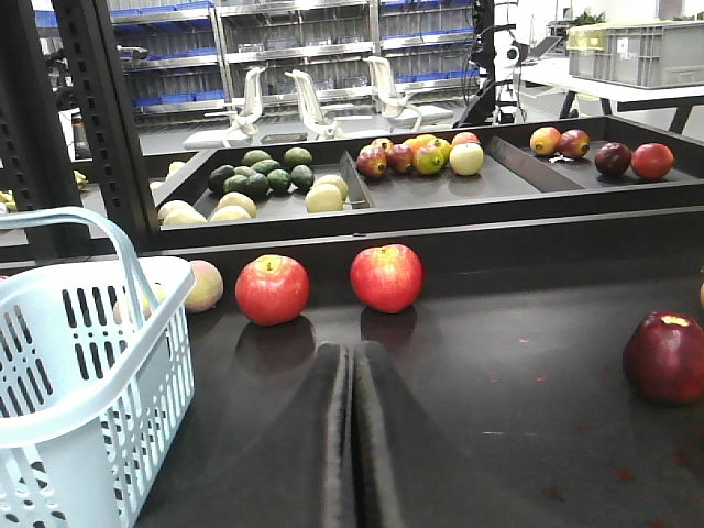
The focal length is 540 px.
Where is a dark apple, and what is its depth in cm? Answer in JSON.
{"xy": [663, 352], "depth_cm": 49.3}
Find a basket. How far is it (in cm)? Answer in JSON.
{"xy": [64, 426], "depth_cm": 33.6}
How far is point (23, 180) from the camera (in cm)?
82.3
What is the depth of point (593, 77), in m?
2.386
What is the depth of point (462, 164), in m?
1.329
